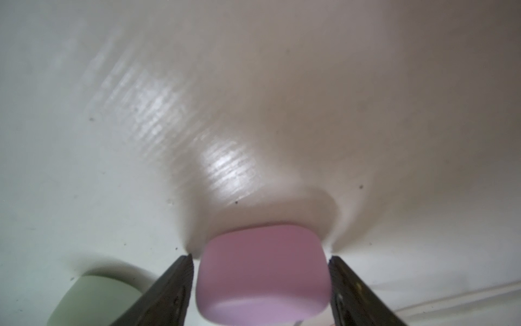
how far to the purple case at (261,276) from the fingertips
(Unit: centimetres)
2.9 centimeters
